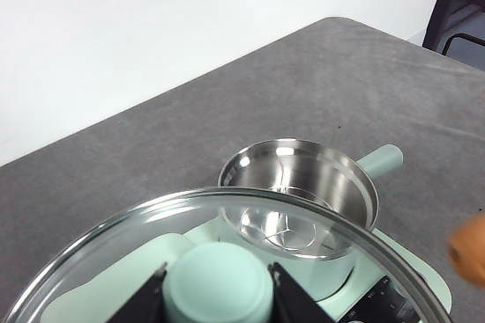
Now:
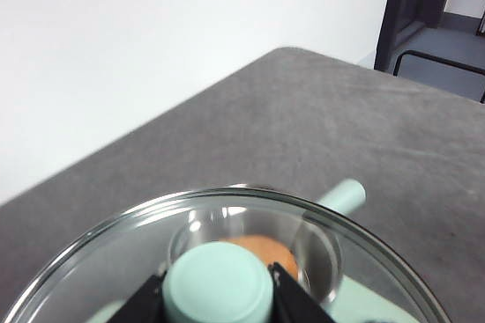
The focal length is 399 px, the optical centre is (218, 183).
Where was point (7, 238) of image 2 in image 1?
[65, 169]
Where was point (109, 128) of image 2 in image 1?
[160, 81]
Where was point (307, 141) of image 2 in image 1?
[348, 110]
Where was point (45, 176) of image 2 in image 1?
[99, 119]
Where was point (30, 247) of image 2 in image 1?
[85, 180]
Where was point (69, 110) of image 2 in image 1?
[126, 58]
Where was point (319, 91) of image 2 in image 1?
[365, 64]
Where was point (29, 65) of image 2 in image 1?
[97, 11]
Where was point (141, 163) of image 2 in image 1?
[187, 116]
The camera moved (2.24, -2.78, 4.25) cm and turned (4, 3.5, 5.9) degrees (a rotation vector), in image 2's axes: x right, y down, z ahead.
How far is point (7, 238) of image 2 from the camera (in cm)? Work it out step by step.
Same point in image 1: (65, 169)
Lens distortion: small
With the camera's turn undone = (65, 169) rotated by (-4, -3.5, -5.9) degrees = (37, 214)
Disparity in x = 37 - 7 = 30 px
Pixels from centre = 37 - 218 = -181 px
Depth = (focal length * move right - pixels from centre * move ahead) / disparity = (399 * 2.24 - (-181) * 4.25) / 30 = (893.76 - (-769.25)) / 30 = 1663.01 / 30 = 55.4 cm
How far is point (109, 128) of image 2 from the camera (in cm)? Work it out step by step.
Same point in image 1: (160, 81)
Lens distortion: small
With the camera's turn undone = (160, 81) rotated by (-4, -3.5, -5.9) degrees = (127, 117)
Disparity in x = 127 - 109 = 18 px
Pixels from centre = 127 - 218 = -91 px
Depth = (focal length * move right - pixels from centre * move ahead) / disparity = (399 * 2.24 - (-91) * 4.25) / 18 = (893.76 - (-386.75)) / 18 = 1280.51 / 18 = 71.1 cm
